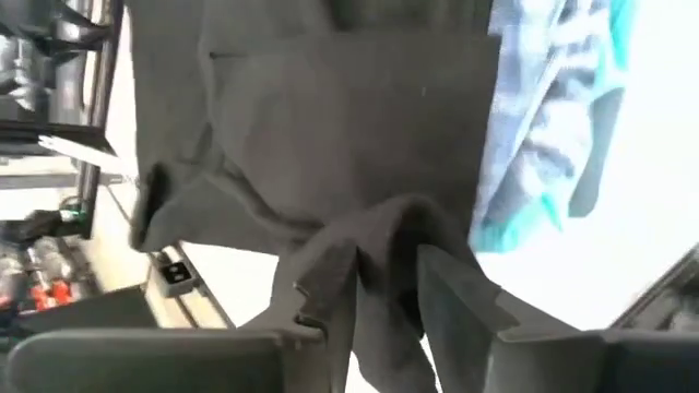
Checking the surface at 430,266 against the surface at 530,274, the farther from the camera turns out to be the surface at 530,274.
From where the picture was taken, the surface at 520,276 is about 259 millimeters away.
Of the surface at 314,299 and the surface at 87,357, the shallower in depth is the surface at 87,357.
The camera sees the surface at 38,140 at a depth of 694 millimeters.
